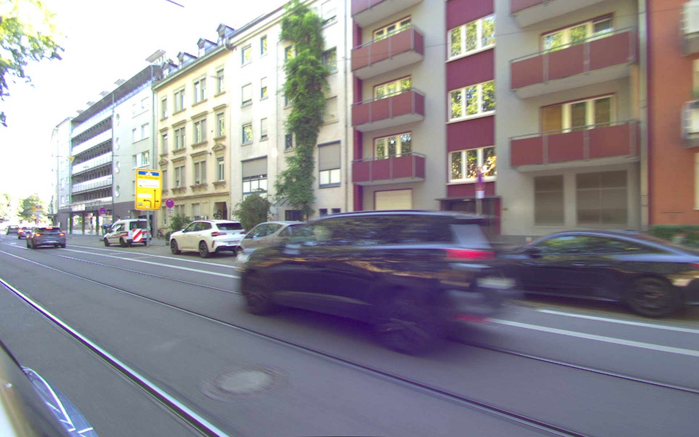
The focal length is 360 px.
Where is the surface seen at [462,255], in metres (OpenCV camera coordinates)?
(1.21, 0.37, 3.71)

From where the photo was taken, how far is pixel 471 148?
52.3 ft

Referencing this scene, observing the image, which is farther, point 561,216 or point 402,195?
point 402,195

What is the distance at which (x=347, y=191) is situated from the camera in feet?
64.2

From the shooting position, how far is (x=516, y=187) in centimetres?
1438

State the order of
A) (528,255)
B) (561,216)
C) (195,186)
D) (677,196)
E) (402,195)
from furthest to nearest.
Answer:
(195,186) → (402,195) → (561,216) → (677,196) → (528,255)

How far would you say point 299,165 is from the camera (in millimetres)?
21587

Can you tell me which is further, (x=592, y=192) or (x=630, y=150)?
(x=592, y=192)

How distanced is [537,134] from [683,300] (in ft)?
27.4

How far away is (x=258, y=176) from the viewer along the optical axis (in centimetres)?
2489

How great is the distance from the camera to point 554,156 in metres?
12.5

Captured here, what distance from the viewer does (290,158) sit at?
22.7m

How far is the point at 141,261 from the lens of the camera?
48.0 feet

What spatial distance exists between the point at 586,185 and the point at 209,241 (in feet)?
48.8

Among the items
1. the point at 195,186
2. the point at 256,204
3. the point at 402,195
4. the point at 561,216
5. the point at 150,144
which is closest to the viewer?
the point at 561,216

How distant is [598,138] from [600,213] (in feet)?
8.65

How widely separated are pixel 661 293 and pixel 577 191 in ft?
26.7

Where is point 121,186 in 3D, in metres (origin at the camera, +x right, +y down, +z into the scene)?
(-25.75, -3.47, 41.97)

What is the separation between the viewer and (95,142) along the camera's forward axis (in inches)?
1908

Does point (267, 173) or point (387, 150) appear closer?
point (387, 150)

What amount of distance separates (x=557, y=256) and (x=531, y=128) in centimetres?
1236

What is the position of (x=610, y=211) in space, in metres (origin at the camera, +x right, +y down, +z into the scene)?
(9.17, -0.19, 12.51)

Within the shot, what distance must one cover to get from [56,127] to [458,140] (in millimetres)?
70934
